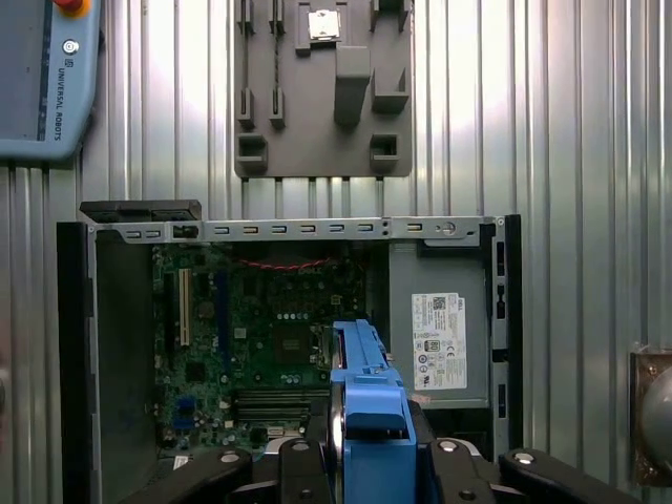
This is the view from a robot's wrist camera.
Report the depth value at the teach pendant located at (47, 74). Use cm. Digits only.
45.4

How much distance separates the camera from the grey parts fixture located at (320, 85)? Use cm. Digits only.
48.1

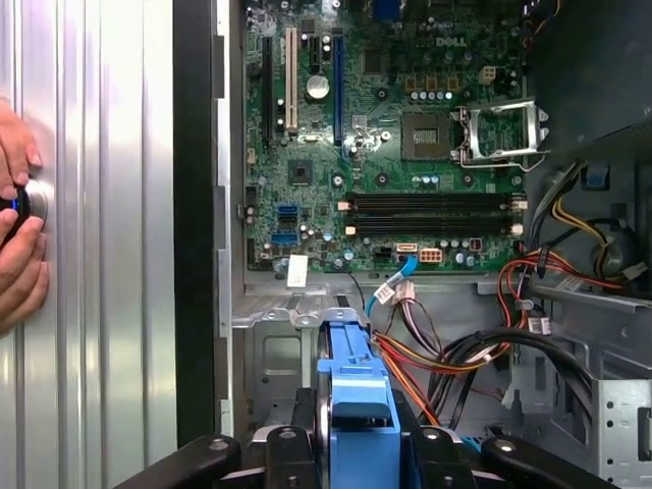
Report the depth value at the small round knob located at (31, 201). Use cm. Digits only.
36.2

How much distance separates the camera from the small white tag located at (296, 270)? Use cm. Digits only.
29.2

